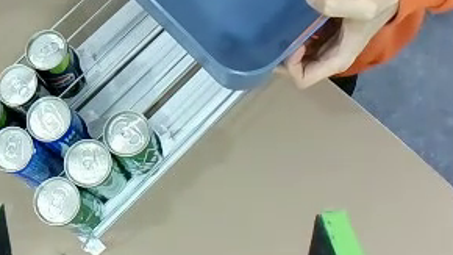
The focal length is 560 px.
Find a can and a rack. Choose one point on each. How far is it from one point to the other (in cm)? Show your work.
Can: at (63, 204), depth ≈ 57.8 cm
Rack: at (136, 68), depth ≈ 76.7 cm
Offset across the image ≈ 16.1 cm
Depth offset = 76.7 − 57.8 = 18.9 cm
Distance = √(offset across the image² + depth offset²) = √(16.1² + 18.9²) = 24.8 cm
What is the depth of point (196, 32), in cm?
55.6
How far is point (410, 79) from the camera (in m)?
1.622
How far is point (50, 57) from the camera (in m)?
0.661
